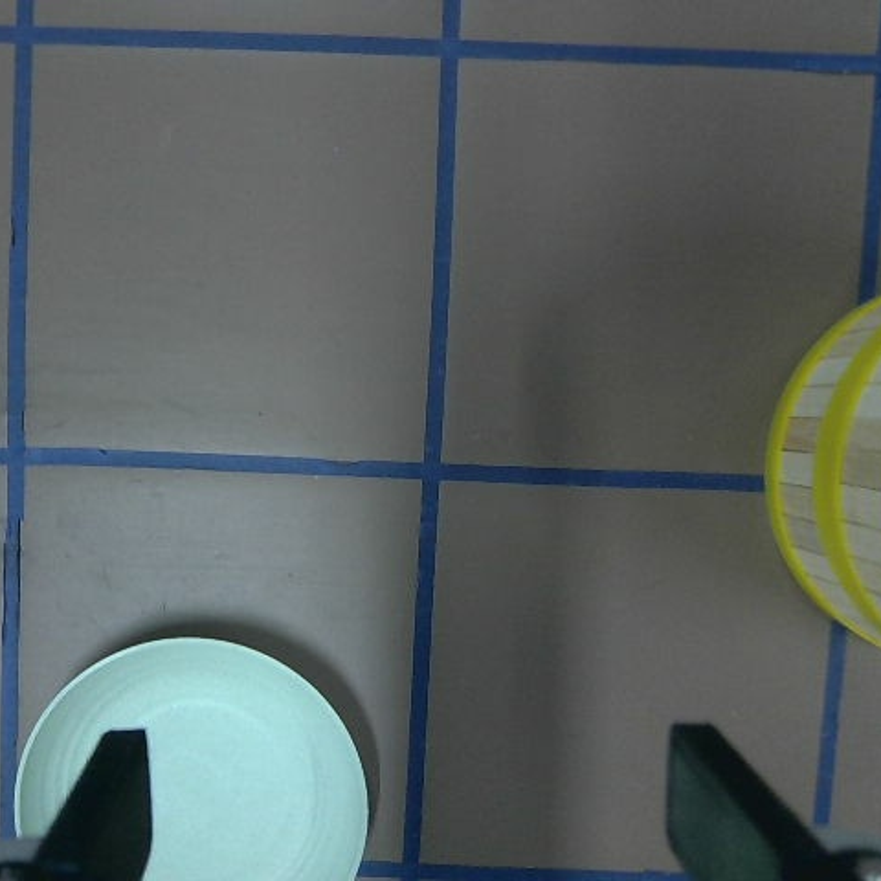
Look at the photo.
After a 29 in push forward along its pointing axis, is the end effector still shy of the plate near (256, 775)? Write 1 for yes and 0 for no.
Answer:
0
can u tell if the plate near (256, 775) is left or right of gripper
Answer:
My answer: left.
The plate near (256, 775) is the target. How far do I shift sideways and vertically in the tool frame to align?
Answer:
Move the gripper 2.4 in left and 6.8 in down.
